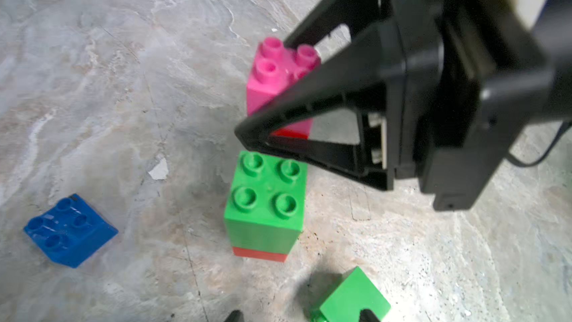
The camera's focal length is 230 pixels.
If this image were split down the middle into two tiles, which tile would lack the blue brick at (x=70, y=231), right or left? Right
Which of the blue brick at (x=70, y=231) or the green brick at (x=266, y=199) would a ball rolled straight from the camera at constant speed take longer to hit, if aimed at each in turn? The blue brick
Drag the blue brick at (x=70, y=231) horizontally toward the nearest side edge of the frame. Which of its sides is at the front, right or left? Left
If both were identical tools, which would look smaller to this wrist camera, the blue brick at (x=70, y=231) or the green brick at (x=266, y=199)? The blue brick
